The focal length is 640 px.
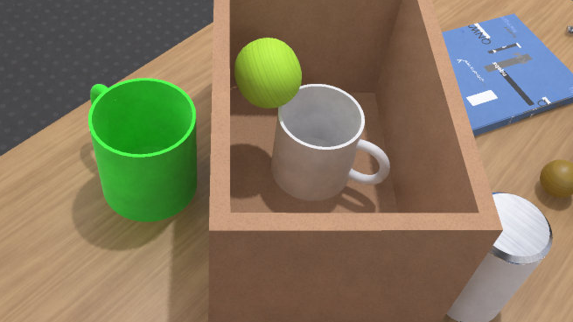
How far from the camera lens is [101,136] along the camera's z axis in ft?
1.949

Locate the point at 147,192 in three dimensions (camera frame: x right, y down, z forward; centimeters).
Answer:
(-12.4, 2.8, 57.5)

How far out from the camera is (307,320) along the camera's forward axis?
1.768ft

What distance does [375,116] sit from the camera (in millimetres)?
719

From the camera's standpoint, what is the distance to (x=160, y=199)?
58.8 cm

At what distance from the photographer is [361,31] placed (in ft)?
2.181

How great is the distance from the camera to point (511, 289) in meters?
0.521

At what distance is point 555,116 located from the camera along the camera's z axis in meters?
0.751

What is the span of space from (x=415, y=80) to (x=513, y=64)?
9.86 inches

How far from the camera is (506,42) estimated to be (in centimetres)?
80.3

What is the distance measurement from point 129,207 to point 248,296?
16.4cm

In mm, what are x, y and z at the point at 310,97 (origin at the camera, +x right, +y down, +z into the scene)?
(23, -63, 636)

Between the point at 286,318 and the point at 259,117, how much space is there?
9.70 inches

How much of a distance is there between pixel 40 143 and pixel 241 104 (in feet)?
0.692

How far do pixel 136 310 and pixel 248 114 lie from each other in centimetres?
24.7

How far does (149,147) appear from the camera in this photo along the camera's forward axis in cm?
66.1

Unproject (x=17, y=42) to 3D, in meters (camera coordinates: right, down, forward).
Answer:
(-0.704, -0.310, 1.683)

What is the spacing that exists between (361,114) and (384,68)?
0.115 m
